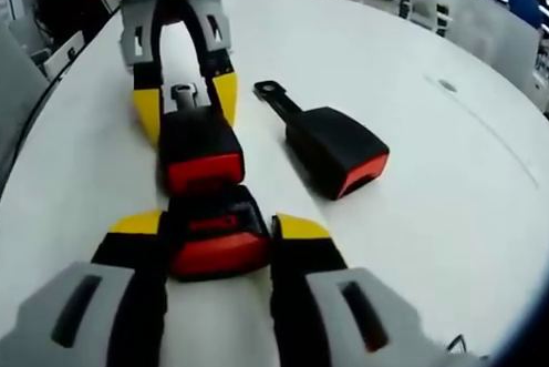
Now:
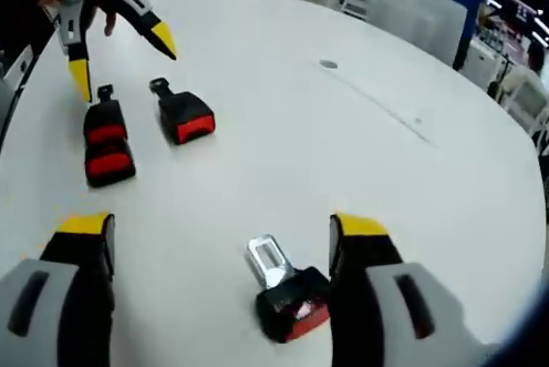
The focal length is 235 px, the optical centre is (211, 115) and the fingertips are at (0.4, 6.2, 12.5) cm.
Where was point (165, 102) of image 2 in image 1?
[301, 123]
